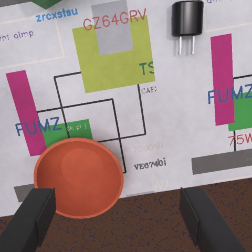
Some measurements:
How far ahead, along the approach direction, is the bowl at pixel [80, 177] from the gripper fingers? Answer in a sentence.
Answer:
The approach-axis offset between the TCP and the bowl at pixel [80, 177] is 152 millimeters.
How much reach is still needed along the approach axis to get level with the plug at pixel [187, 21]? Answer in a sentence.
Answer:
Looking down the gripper's axis, the fingertips are behind the plug at pixel [187, 21] by 125 millimeters.
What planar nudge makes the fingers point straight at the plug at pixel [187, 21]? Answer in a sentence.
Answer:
You point straight at the plug at pixel [187, 21] after moving 64 millimeters right and 108 millimeters up.
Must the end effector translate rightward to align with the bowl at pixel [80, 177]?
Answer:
Nope.
